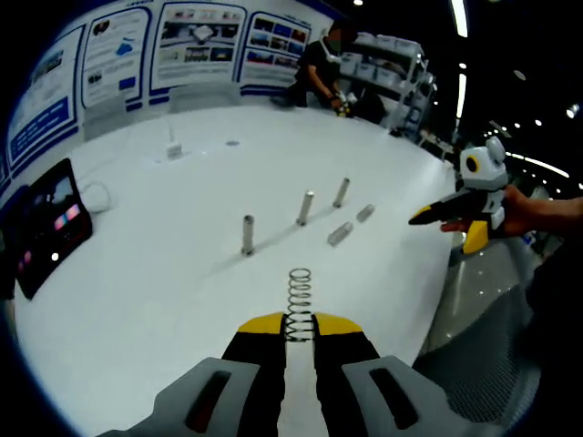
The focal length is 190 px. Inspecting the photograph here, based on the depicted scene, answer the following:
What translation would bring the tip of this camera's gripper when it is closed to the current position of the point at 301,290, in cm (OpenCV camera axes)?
(0.5, 1.9, 9.6)

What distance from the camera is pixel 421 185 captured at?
1.901 feet

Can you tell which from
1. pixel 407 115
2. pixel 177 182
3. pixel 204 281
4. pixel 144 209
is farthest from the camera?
pixel 407 115

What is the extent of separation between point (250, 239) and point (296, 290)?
0.079 meters

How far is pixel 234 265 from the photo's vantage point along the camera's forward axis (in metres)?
0.220

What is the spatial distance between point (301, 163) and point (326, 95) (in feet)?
3.766

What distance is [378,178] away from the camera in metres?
0.503

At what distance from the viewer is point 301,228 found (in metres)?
0.290

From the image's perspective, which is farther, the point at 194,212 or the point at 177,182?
the point at 177,182

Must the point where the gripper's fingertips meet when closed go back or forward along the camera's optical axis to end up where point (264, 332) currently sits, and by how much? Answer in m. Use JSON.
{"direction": "back", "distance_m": 0.034}

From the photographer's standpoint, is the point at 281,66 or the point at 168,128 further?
the point at 281,66

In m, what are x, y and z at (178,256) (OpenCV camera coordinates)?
(-0.145, 0.042, 0.209)

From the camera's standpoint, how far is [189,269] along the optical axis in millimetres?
199

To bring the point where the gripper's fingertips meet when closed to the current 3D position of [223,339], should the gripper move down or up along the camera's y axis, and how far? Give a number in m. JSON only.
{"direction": "down", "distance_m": 0.054}

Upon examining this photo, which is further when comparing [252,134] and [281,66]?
[281,66]

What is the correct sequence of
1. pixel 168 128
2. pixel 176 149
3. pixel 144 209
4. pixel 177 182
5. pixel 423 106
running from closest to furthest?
pixel 144 209
pixel 177 182
pixel 176 149
pixel 168 128
pixel 423 106

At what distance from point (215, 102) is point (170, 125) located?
398 mm

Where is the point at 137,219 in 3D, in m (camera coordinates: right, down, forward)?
(-0.247, -0.005, 0.229)

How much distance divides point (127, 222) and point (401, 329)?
16.48 inches

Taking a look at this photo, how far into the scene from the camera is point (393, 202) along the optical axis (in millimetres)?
419

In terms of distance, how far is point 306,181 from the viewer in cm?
39.9

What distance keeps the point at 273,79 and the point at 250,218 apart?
2564mm

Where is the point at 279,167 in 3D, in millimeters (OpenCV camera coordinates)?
(-35, -127, 426)

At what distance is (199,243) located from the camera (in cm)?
23.1

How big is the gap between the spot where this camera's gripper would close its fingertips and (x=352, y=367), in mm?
67

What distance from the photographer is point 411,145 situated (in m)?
1.269

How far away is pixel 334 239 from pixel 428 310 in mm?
184
